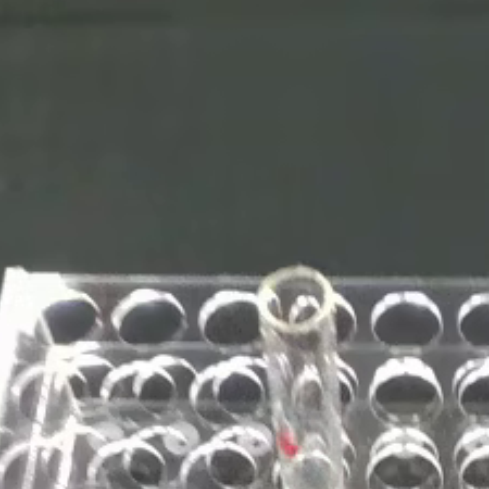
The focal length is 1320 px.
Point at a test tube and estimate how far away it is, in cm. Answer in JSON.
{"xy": [294, 296], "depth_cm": 27.7}
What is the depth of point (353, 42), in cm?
52.6
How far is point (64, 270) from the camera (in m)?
0.468
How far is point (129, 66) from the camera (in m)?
0.521
